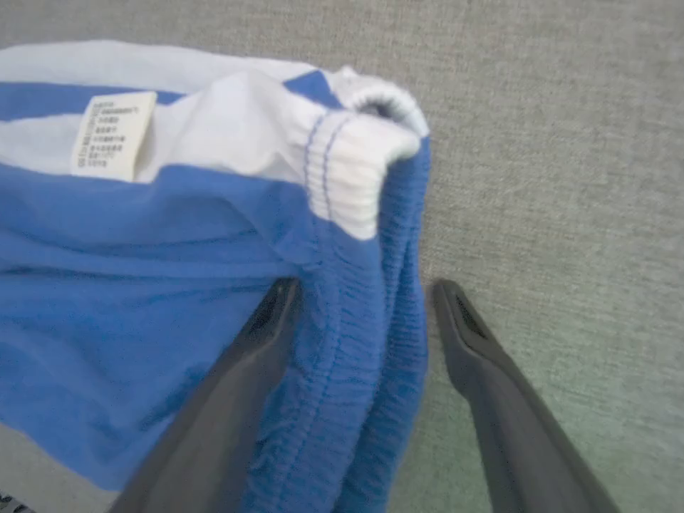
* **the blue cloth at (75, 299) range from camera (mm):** 115
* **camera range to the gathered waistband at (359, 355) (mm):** 90
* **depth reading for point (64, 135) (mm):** 117
